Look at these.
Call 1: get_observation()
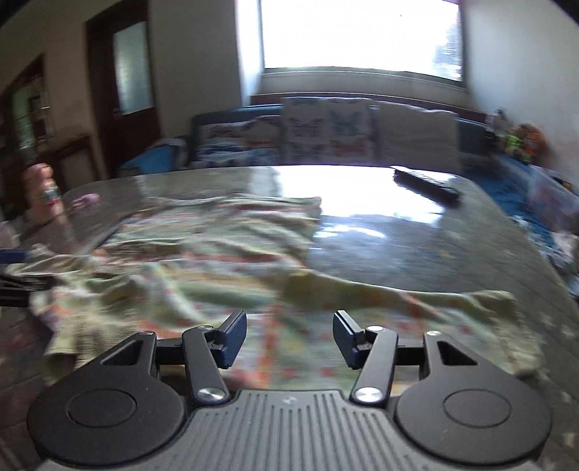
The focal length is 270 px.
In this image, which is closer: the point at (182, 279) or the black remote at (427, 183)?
the point at (182, 279)
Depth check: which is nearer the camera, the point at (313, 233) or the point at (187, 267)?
the point at (187, 267)
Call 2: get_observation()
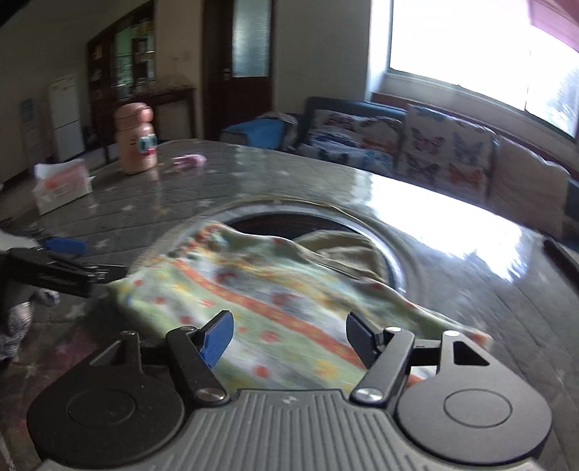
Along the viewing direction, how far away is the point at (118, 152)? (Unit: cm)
47 centimetres
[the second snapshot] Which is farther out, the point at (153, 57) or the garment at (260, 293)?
the point at (153, 57)
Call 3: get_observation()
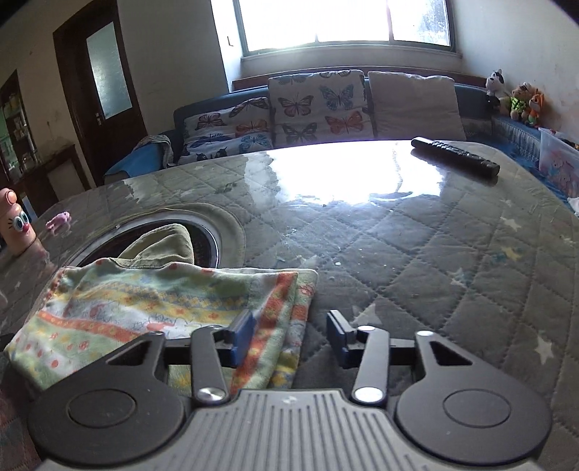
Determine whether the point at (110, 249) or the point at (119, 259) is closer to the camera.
the point at (119, 259)
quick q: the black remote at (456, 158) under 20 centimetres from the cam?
no
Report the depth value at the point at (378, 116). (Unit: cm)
144 centimetres
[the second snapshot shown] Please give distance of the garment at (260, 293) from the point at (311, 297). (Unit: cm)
4 centimetres
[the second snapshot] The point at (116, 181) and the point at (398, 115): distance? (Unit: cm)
165 centimetres
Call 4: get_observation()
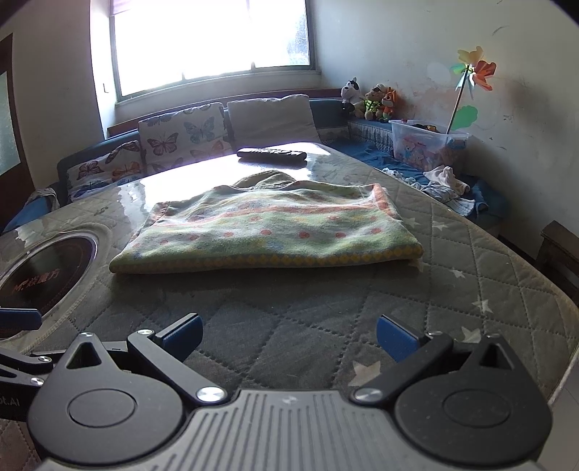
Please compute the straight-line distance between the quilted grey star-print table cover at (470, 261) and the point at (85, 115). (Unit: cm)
227 centimetres
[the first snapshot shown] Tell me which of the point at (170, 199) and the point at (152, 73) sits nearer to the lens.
the point at (170, 199)
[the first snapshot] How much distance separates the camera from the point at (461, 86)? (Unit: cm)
191 centimetres
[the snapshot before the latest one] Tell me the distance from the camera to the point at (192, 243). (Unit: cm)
28 centimetres
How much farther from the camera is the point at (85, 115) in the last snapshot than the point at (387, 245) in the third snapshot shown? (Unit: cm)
113 centimetres
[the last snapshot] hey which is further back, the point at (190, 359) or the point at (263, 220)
the point at (263, 220)
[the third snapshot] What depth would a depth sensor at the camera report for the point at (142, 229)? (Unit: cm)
33 centimetres
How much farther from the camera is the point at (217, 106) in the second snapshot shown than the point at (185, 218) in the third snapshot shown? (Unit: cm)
212 centimetres
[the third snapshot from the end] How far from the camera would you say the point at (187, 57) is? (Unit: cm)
207 centimetres
